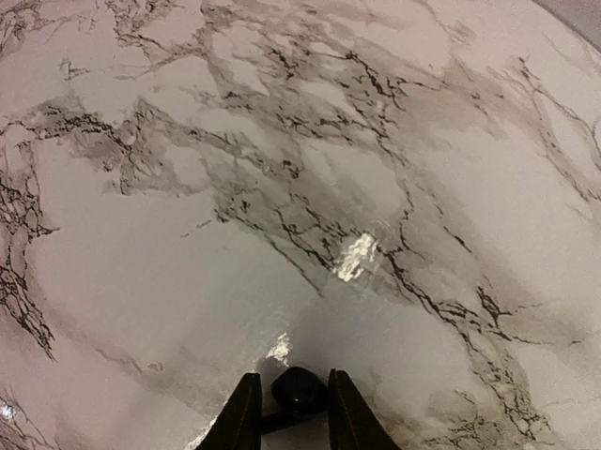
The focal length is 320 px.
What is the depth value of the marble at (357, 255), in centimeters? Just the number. 10.7
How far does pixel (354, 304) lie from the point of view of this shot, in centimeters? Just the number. 10.4
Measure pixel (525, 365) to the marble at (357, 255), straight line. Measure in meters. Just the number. 0.080
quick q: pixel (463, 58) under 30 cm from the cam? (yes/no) yes
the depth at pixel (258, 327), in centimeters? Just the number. 10.4
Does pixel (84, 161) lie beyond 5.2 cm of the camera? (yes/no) yes
